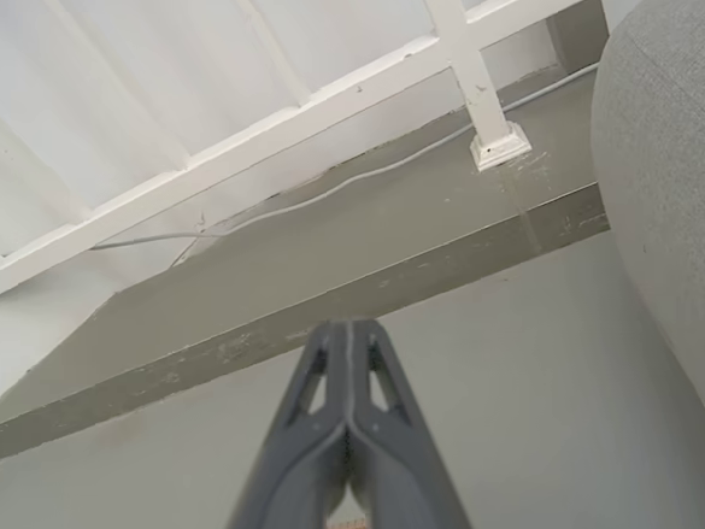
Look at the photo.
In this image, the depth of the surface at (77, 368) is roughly 938 mm.
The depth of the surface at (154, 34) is 926 mm.
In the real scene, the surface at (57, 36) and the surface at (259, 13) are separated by 442 mm, point to point.
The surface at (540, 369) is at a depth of 605 mm.
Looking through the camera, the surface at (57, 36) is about 935 mm away.
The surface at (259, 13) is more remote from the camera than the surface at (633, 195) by 317 mm.
